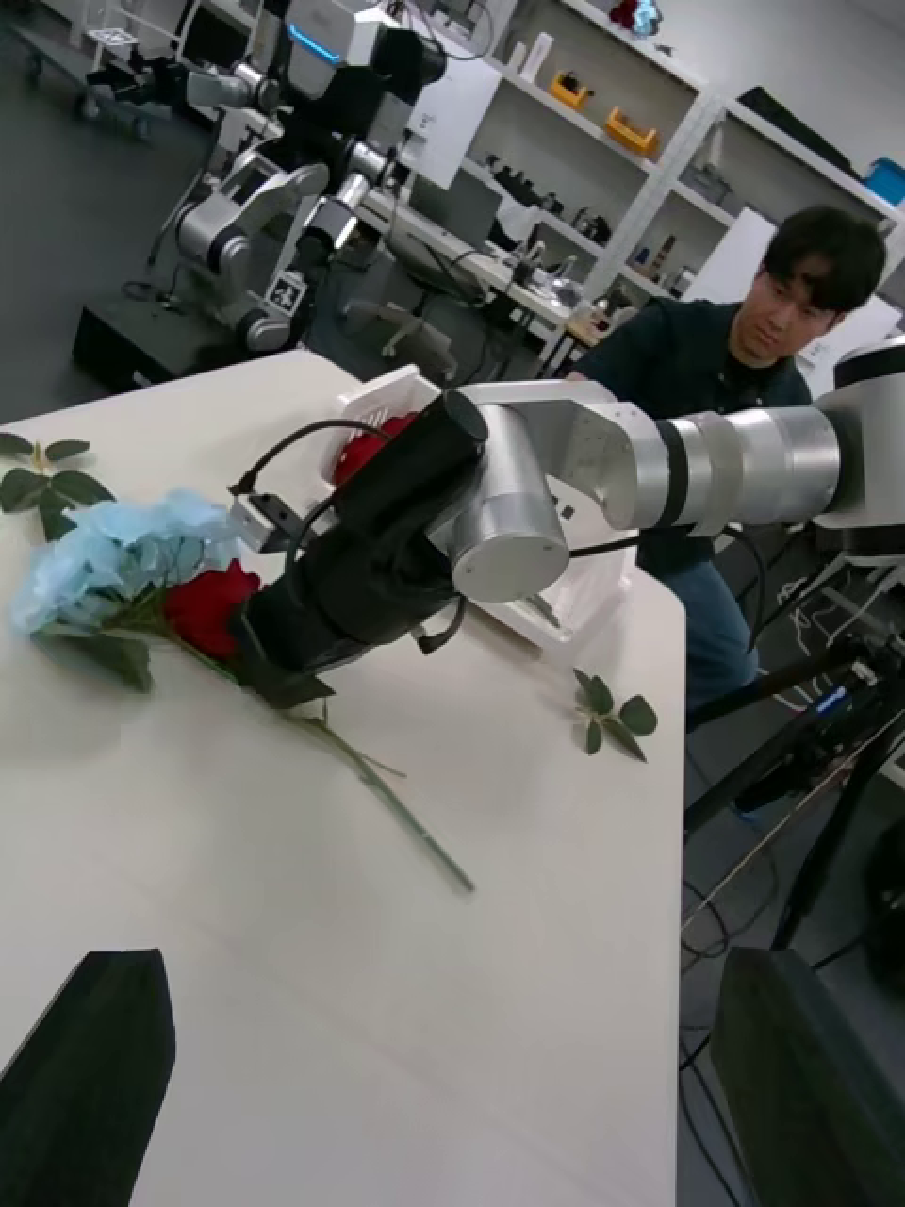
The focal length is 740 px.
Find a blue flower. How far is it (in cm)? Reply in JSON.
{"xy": [104, 559], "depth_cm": 50.2}
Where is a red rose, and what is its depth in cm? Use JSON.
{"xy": [202, 613], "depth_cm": 54.0}
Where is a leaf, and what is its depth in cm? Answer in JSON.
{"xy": [636, 713], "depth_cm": 81.1}
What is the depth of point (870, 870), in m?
2.320
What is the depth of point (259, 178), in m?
2.046
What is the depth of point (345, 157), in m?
2.027
